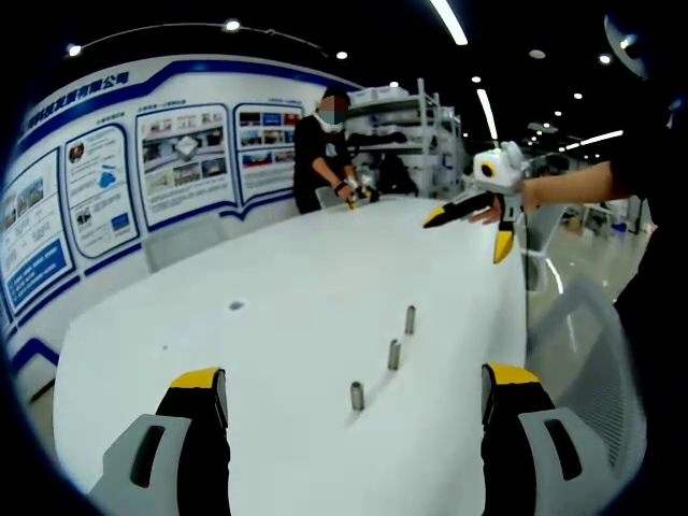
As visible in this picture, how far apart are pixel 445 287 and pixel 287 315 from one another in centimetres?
37.7

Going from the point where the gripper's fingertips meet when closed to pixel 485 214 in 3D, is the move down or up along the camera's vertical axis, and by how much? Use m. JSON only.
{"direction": "up", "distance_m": 0.150}

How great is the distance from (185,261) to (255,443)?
0.88m

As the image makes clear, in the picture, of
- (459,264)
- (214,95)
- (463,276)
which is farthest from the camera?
(214,95)

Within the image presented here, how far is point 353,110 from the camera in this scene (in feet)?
8.02

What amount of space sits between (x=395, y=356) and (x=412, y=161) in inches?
111.92

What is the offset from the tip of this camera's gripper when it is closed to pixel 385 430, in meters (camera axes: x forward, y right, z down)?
(0.115, 0.041, 0.153)

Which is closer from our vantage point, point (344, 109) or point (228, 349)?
point (228, 349)

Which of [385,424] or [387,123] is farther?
[387,123]

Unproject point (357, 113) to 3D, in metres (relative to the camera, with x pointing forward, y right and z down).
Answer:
(2.630, 0.098, -2.049)

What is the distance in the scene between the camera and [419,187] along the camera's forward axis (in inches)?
93.12

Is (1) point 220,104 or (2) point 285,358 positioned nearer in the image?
(2) point 285,358

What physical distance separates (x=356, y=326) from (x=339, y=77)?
12.039 feet

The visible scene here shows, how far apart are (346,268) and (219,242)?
28.31 inches

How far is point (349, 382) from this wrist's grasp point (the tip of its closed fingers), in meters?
0.23

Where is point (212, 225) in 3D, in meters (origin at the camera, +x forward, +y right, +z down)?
(0.954, -0.670, -0.187)

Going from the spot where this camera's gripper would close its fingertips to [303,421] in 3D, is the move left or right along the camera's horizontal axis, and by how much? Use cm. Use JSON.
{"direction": "left", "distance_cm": 6.5}

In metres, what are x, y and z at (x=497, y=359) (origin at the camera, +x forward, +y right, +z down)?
(0.304, 0.249, 0.163)

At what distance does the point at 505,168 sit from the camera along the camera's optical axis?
261 mm

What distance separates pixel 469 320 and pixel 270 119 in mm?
2651

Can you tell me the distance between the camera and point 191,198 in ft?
5.49

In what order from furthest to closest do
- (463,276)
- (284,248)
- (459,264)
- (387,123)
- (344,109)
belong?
(387,123) → (344,109) → (284,248) → (459,264) → (463,276)

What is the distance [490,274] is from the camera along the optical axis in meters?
0.56

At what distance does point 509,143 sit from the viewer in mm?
257

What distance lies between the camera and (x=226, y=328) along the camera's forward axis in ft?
1.40

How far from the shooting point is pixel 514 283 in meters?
0.51

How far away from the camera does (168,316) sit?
0.45m
